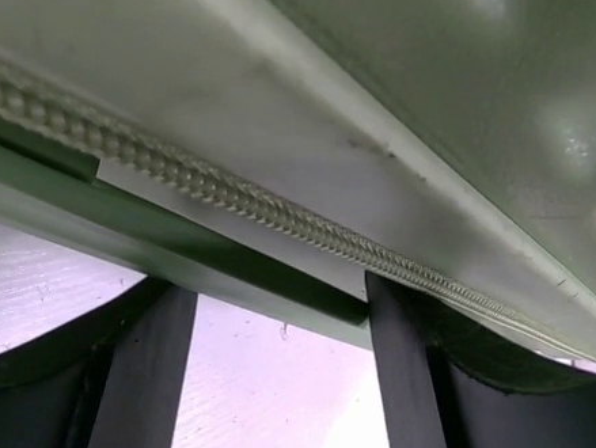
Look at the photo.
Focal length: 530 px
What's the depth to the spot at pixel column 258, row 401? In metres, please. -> 0.245 m
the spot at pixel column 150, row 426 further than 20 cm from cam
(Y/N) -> N
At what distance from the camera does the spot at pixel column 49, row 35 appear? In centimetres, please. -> 4.8 cm
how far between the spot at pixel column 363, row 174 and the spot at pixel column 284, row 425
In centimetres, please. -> 21.8 cm
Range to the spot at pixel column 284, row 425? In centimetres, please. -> 26.0 cm
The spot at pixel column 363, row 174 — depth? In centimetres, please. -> 6.9 cm
